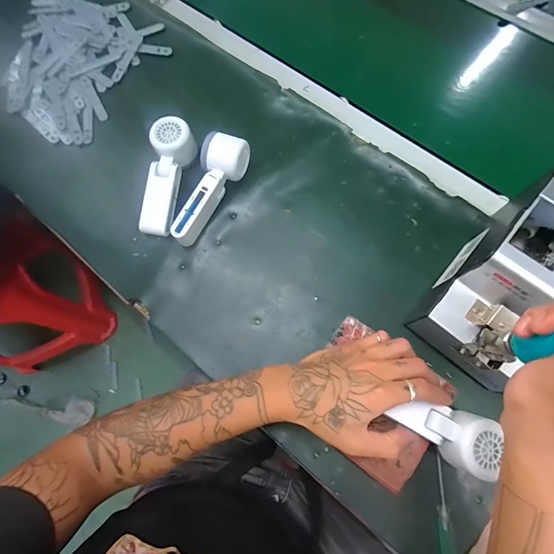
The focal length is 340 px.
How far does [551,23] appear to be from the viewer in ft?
1.910

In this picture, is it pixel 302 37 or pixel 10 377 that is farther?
pixel 10 377

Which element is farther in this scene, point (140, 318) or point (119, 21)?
point (140, 318)

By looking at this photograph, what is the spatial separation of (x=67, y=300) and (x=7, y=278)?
225 millimetres

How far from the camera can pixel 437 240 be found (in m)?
0.465

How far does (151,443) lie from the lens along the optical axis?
345 millimetres

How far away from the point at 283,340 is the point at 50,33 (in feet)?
2.269

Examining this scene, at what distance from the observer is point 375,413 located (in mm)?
317

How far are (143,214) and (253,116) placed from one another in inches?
9.04

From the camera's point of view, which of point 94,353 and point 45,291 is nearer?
point 45,291

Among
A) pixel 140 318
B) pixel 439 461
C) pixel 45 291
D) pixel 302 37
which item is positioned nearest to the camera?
pixel 439 461

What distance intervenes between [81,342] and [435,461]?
1.124 metres

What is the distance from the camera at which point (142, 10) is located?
61.0 centimetres

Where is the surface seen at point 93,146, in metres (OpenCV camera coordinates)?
(-0.309, -0.220, 0.567)

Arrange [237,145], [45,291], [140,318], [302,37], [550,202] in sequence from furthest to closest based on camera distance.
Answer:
[140,318] > [45,291] > [302,37] > [237,145] > [550,202]

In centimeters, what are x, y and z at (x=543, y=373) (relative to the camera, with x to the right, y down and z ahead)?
(17.3, 6.3, 22.2)

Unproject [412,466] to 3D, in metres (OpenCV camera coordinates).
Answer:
(0.142, 0.198, 0.358)

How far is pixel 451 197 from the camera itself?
18.62 inches

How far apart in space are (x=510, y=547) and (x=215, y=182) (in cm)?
46.9

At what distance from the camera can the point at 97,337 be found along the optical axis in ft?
3.819

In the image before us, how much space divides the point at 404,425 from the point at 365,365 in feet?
0.255

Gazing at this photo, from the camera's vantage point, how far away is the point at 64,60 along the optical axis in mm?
601

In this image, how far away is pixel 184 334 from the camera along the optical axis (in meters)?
0.435
